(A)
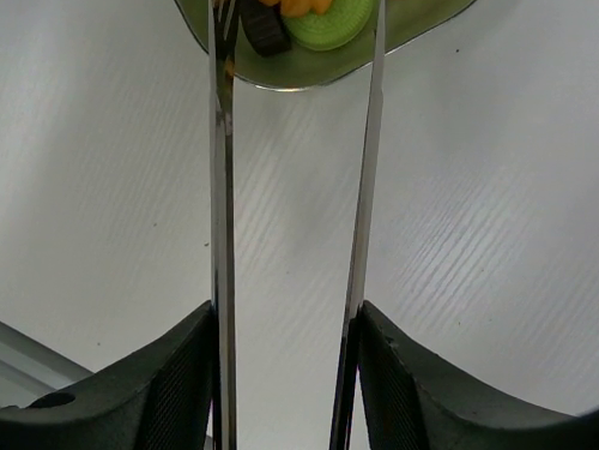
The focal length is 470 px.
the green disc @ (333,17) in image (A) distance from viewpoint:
8.2 inches
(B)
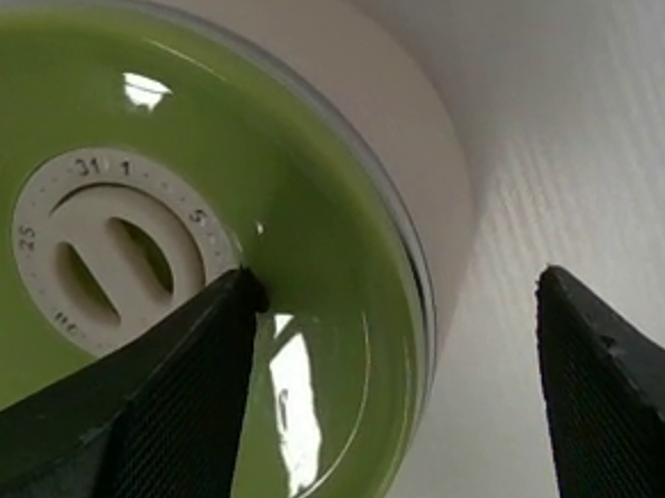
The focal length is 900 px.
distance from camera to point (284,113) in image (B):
5.4 inches
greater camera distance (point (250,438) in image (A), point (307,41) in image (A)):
Point (250,438) in image (A)
